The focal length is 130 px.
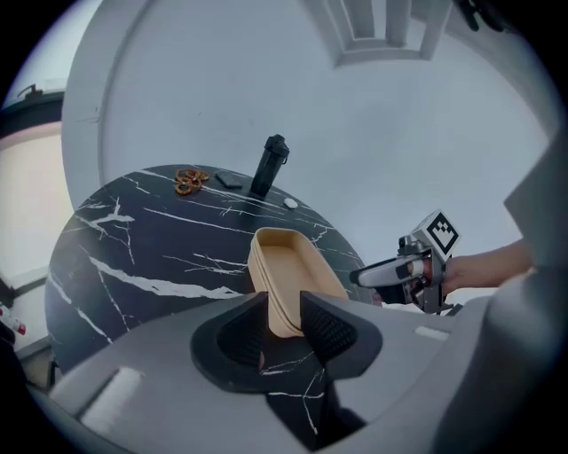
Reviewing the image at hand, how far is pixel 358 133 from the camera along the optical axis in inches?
24.01

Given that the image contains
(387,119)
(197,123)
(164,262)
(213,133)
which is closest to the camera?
(164,262)

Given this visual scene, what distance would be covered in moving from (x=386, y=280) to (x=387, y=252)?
714mm

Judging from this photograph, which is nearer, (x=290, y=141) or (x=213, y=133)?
(x=213, y=133)

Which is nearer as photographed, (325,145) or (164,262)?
(164,262)

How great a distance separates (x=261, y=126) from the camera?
56.1 cm

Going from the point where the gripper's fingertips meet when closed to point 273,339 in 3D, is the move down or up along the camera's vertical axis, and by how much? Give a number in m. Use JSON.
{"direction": "down", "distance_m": 0.096}

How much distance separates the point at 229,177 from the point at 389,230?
857mm

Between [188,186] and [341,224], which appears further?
[341,224]

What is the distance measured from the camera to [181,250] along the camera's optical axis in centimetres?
18.3

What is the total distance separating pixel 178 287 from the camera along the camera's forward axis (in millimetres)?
141

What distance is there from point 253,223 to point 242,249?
101 mm

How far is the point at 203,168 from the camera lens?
1.546 feet

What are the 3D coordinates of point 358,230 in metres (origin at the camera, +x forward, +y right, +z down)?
(0.755, 0.463, 0.025)

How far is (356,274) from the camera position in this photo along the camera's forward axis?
19.0 cm

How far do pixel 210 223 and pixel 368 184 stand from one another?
2.578 ft

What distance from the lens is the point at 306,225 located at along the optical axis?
18.42 inches

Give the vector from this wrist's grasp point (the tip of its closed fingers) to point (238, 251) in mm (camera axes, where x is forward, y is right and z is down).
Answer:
(132, -91, -7)

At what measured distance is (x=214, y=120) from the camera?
1.278 ft

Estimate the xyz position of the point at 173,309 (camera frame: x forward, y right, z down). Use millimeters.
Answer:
(118, -129, 98)

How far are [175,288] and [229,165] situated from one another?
1.971 feet

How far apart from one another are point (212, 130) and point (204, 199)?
0.325 meters

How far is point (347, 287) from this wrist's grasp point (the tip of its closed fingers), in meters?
0.259

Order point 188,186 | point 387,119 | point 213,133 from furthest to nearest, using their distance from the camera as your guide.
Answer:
point 387,119
point 213,133
point 188,186

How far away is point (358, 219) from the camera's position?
0.741 meters

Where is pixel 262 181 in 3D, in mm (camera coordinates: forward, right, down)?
(471, -74, -167)

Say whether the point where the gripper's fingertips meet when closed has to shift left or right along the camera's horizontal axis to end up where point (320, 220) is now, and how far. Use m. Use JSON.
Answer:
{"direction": "right", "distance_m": 0.162}
